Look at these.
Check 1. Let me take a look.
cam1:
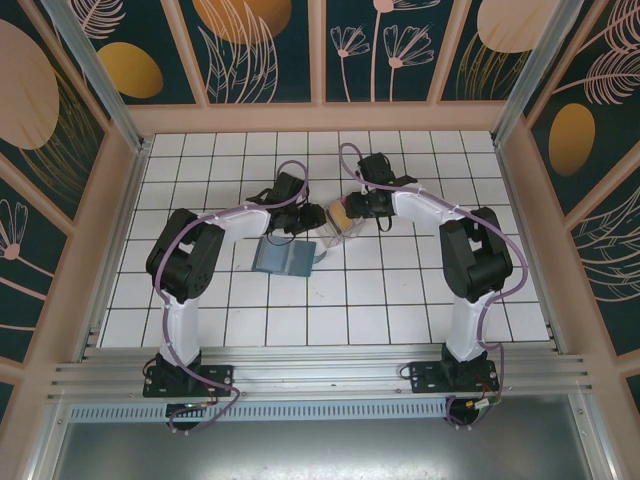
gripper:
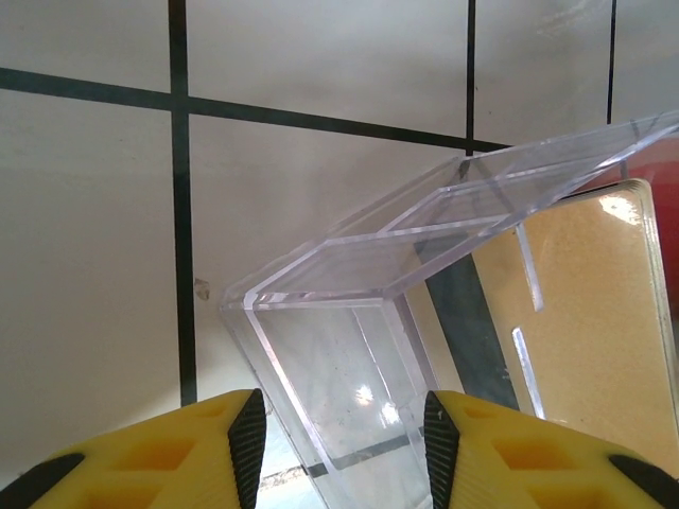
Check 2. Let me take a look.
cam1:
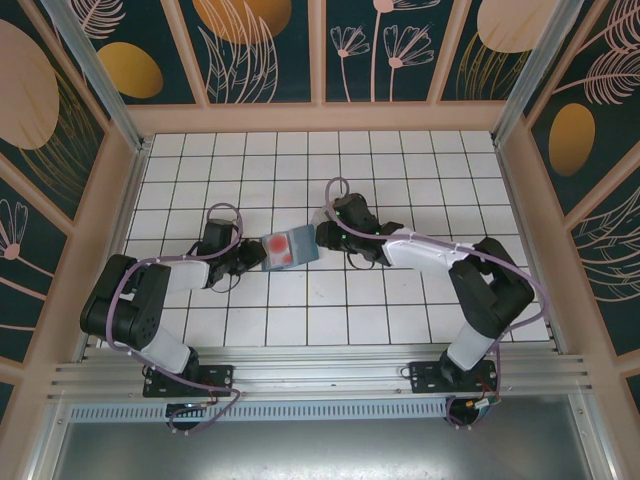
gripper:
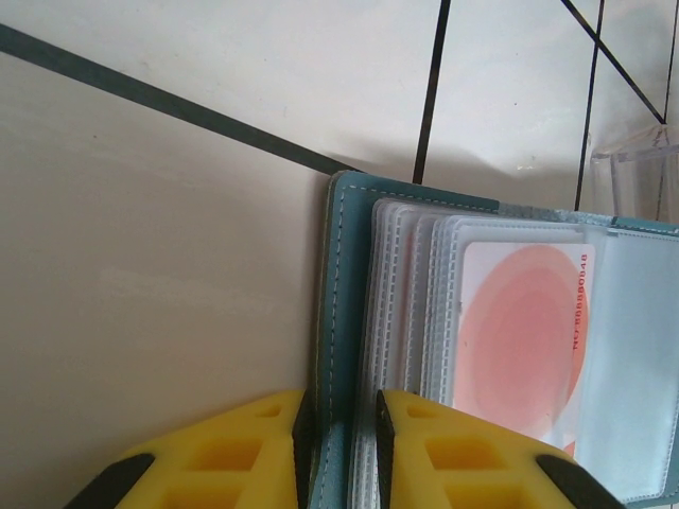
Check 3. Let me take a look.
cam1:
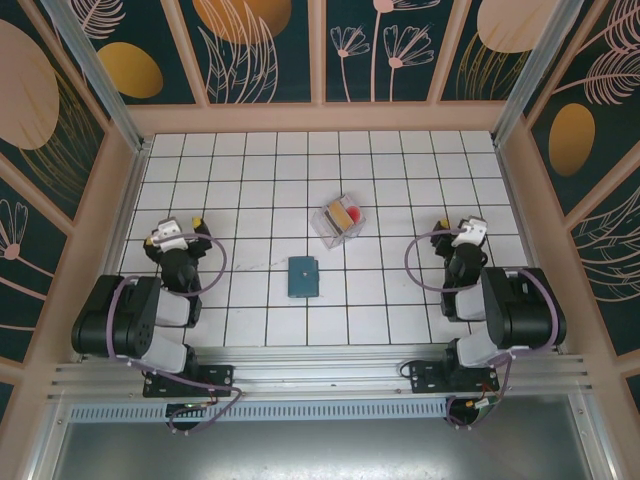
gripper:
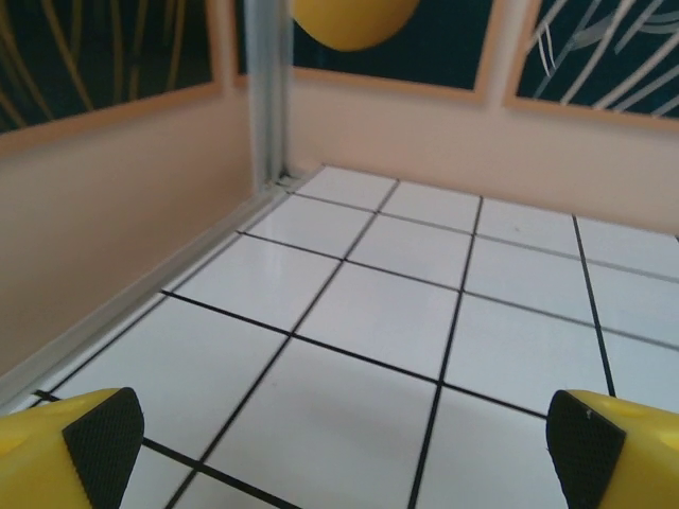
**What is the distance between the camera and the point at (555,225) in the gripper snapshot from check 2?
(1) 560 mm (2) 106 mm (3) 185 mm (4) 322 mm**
(2) 106 mm

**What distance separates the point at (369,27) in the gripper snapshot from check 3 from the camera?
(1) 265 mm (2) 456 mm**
(2) 456 mm

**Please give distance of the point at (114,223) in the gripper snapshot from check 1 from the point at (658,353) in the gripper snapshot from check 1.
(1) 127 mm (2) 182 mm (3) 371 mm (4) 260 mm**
(1) 127 mm

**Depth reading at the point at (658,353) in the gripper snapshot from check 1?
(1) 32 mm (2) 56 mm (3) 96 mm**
(3) 96 mm

